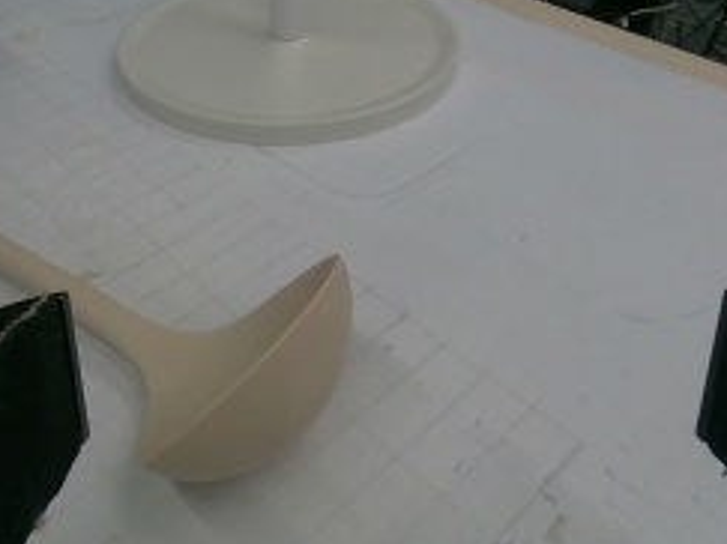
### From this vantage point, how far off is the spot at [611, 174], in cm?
Measured from the camera, the spot at [611, 174] is 33 cm away.

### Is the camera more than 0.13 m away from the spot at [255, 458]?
yes

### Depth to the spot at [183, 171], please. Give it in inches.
The depth of the spot at [183, 171] is 12 in.

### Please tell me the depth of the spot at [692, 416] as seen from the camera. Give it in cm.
The distance from the camera to the spot at [692, 416] is 23 cm.

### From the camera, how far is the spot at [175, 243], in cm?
The spot at [175, 243] lies at roughly 28 cm from the camera.

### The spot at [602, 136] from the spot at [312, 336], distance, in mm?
Measured in 3D, the distance from the spot at [602, 136] to the spot at [312, 336] is 242 mm.

